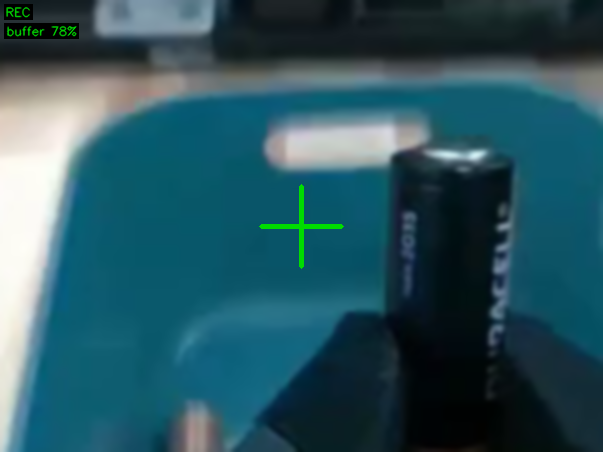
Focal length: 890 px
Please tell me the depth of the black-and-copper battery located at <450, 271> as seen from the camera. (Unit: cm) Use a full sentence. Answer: From the look of it, the black-and-copper battery located at <450, 271> is 9.0 centimetres from the camera.
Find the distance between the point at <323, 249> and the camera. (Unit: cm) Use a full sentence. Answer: From the look of it, the point at <323, 249> is 30.1 centimetres from the camera.
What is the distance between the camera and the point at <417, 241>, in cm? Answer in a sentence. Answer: The distance between the camera and the point at <417, 241> comes out to 9.2 centimetres.
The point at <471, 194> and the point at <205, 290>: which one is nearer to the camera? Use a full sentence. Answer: From the camera's viewpoint, the closer of the point at <471, 194> and the point at <205, 290> is the point at <471, 194>.
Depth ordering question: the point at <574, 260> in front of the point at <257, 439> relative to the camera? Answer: no
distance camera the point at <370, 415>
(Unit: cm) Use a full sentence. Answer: From the look of it, the point at <370, 415> is 7.6 centimetres from the camera.
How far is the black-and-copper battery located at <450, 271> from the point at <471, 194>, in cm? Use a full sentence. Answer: The 3D distance between the black-and-copper battery located at <450, 271> and the point at <471, 194> comes to 0.8 centimetres.
